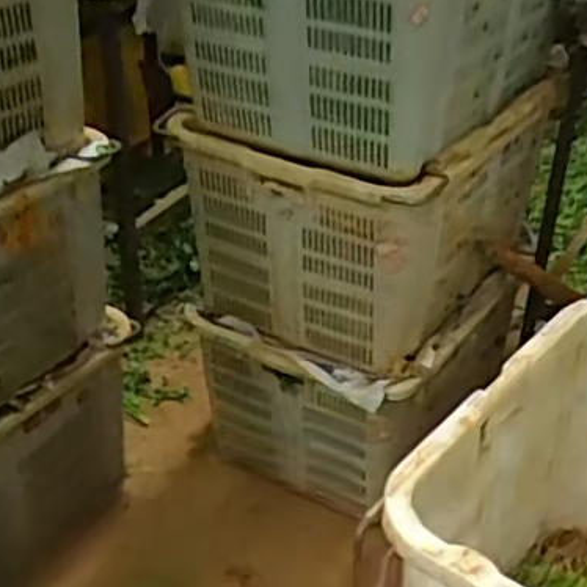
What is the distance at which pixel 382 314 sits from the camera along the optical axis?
1.43 metres

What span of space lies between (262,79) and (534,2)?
50.9 centimetres

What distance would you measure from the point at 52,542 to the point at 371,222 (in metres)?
0.78

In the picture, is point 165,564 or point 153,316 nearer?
point 165,564

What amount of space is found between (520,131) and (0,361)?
0.93 meters

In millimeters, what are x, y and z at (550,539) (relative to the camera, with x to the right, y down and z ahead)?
(329, 315, 1103)

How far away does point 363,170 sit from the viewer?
129.4cm

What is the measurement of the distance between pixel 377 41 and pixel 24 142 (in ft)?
1.67

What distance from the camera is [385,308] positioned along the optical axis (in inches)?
56.15

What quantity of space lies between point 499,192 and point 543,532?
678 millimetres

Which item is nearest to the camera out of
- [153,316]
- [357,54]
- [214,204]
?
[357,54]

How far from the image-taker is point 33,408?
144.3 centimetres

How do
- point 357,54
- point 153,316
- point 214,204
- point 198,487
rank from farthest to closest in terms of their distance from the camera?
1. point 153,316
2. point 198,487
3. point 214,204
4. point 357,54

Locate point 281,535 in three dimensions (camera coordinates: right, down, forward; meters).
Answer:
(-0.022, 0.452, 1.644)

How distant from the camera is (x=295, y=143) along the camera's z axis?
1319 millimetres

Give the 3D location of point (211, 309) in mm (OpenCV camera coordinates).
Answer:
(-147, 31, 1624)

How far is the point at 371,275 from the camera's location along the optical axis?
54.52 inches

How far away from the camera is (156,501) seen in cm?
165.5

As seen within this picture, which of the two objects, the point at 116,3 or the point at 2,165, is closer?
the point at 2,165

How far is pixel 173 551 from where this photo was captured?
160.1 centimetres

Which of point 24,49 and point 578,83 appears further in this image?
point 578,83

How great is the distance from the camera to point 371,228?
1.33 metres

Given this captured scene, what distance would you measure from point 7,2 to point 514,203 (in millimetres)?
943
